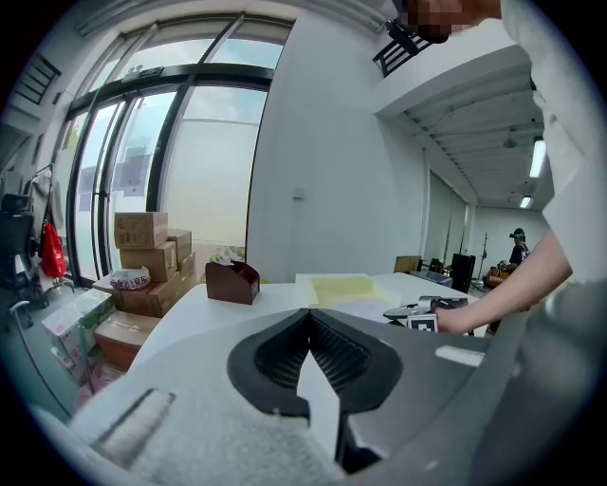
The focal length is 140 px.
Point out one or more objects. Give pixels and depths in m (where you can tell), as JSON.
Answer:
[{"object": "bare forearm", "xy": [512, 284]}, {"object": "flat pale yellow folder", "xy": [342, 286], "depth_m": 0.542}, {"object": "dark brown box-shaped holder", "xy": [233, 282], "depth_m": 0.394}]

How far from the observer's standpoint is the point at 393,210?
4.925ft

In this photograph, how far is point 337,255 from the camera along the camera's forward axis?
1.309m

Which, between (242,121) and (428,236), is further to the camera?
(428,236)

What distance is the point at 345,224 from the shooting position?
1293mm

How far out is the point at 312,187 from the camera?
1.137 m

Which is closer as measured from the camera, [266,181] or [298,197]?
[266,181]

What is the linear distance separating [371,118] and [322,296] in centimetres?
186.3

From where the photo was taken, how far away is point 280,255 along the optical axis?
1.124 meters

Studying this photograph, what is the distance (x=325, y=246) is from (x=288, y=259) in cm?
34.6

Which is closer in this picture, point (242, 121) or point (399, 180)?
point (242, 121)

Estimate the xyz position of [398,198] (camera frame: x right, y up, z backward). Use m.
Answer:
(1.119, 0.487, -1.518)

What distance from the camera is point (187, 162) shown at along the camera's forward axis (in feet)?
3.352

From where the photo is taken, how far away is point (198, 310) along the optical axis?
0.322 meters

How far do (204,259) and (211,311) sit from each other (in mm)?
1121

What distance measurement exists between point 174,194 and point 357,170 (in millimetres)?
1744

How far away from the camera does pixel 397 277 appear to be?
76.9 centimetres

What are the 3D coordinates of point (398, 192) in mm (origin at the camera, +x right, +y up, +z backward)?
(1118, 566, -1505)
